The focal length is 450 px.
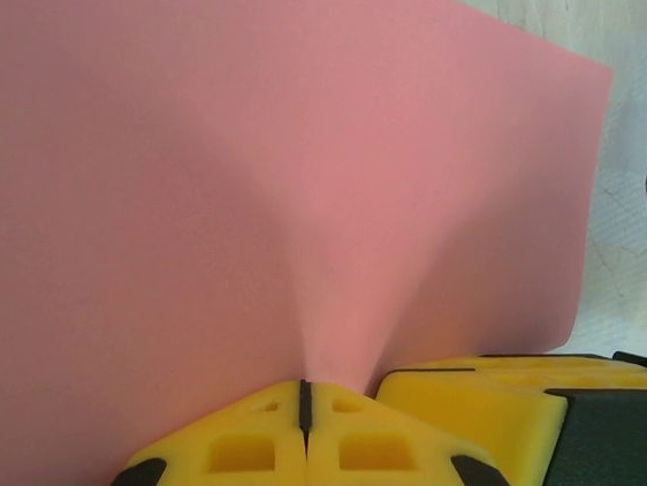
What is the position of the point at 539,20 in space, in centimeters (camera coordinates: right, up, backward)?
(5.4, 5.6, -11.4)

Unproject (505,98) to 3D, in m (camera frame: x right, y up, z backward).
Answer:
(0.045, 0.036, -0.114)

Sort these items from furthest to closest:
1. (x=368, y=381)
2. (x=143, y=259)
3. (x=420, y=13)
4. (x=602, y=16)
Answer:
(x=602, y=16), (x=368, y=381), (x=420, y=13), (x=143, y=259)

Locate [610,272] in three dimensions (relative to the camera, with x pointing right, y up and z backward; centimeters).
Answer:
(12.8, -1.3, -20.6)

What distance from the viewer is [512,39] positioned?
109 mm

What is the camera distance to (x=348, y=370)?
4.03 inches

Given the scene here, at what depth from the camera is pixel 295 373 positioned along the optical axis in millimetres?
92

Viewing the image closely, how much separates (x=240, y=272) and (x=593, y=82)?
131 millimetres

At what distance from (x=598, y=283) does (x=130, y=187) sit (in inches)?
7.97

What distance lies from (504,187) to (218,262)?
0.284 ft

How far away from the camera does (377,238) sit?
0.10 metres

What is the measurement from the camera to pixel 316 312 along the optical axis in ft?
0.30

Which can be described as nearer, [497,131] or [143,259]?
[143,259]

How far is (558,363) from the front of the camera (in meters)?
0.13

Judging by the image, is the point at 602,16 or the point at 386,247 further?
the point at 602,16

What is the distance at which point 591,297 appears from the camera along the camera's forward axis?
0.648ft

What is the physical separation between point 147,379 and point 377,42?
2.76 inches

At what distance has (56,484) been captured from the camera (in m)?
0.07

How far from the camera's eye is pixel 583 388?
92mm

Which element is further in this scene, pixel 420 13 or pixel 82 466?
pixel 420 13

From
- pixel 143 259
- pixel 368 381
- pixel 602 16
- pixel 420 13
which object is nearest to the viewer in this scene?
pixel 143 259

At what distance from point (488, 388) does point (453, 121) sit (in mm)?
58
